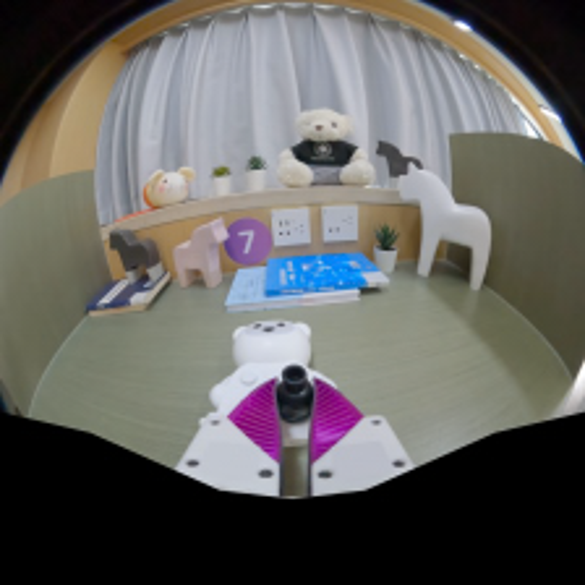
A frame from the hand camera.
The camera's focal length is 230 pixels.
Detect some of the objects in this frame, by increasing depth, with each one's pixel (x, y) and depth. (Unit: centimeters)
1. white teddy bear: [262, 351]; 22.5 cm
2. white bear figurine: [262, 340]; 22.9 cm
3. white horse figurine: [447, 220]; 39.4 cm
4. dark blue book: [116, 296]; 42.9 cm
5. dark gray horse figurine: [134, 252]; 44.3 cm
6. blue book: [249, 288]; 44.7 cm
7. pink horse figurine: [202, 252]; 45.5 cm
8. blue book: [327, 272]; 45.7 cm
9. small potted plant: [385, 257]; 49.0 cm
10. white bear figurine: [163, 189]; 49.2 cm
11. white teddy bear: [322, 155]; 51.1 cm
12. white wall socket: [288, 225]; 51.3 cm
13. white wall socket: [340, 223]; 51.5 cm
14. dark gray horse figurine: [395, 163]; 52.2 cm
15. purple round sign: [249, 244]; 53.1 cm
16. small potted plant: [257, 168]; 53.9 cm
17. small potted plant: [220, 176]; 56.7 cm

